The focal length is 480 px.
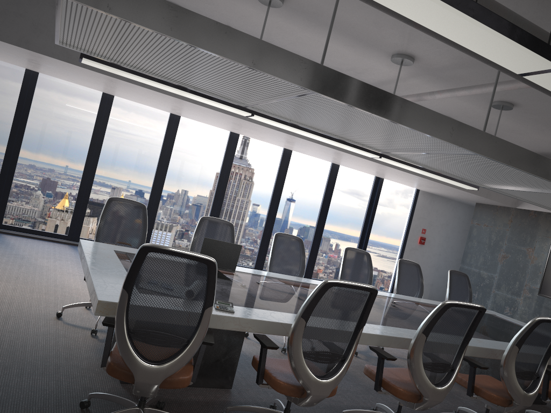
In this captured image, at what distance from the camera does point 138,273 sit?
96.4 inches

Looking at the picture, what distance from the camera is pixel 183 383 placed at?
2.58 m

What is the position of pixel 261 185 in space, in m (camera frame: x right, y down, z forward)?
(-0.27, -0.41, 9.26)

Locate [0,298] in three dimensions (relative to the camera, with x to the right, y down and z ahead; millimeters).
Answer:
(-2574, 863, 4462)

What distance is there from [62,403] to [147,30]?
2314mm

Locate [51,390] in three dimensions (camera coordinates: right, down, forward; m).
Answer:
(-1.42, 1.16, 3.02)

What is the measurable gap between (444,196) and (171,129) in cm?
616

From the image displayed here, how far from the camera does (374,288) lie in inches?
110

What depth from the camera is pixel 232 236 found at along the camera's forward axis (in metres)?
5.30

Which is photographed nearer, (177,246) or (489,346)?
(489,346)

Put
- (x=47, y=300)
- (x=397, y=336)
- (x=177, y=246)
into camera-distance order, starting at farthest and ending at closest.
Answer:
(x=177, y=246) > (x=47, y=300) > (x=397, y=336)

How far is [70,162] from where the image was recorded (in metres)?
7.78

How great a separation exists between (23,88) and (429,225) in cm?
863

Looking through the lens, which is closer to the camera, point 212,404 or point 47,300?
point 212,404

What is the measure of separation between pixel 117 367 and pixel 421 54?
417 centimetres

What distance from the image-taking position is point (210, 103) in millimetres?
5677

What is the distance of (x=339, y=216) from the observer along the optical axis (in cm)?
1010

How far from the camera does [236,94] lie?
4.11 m

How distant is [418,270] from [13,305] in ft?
15.9

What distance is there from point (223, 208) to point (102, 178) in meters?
2.22

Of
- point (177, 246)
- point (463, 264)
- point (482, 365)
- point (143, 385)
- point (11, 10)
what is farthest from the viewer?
point (463, 264)

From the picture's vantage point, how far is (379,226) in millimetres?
10497
